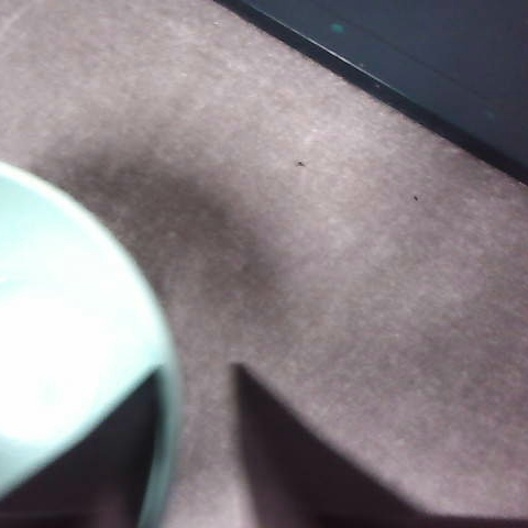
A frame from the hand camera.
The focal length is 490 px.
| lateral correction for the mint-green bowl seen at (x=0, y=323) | left 65 millimeters |
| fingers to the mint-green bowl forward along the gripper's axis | 41 millimeters |
